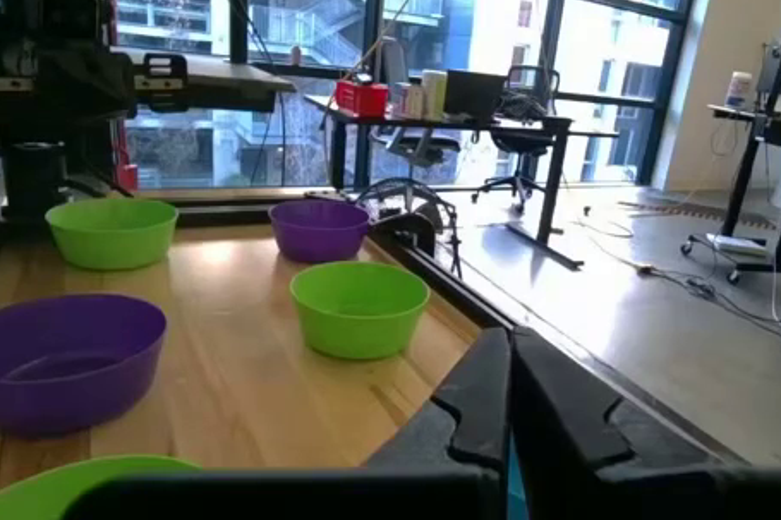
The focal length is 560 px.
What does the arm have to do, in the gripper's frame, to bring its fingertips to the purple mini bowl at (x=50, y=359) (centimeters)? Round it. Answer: left by 30cm / down by 15cm / forward by 24cm
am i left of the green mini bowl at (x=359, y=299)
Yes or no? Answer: no
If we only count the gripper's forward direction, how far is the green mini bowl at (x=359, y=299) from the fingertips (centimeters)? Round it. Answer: roughly 38cm
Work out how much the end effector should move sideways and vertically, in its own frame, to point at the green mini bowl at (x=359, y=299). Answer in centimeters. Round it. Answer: left by 11cm / down by 17cm
